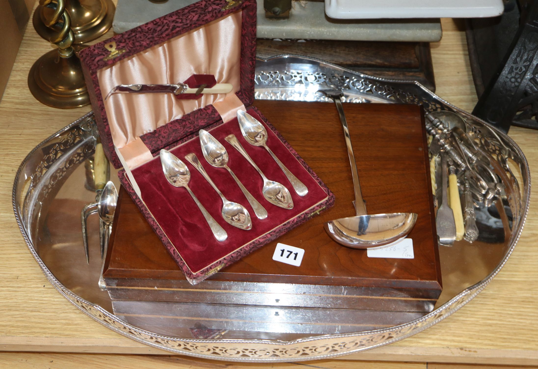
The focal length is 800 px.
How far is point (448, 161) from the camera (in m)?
1.039
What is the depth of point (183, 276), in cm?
90.4
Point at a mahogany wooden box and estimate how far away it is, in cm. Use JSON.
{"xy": [324, 256], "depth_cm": 91.8}
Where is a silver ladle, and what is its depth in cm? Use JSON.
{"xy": [363, 221], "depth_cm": 91.3}
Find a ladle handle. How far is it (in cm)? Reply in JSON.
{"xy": [351, 158], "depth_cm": 98.6}
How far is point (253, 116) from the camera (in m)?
1.001
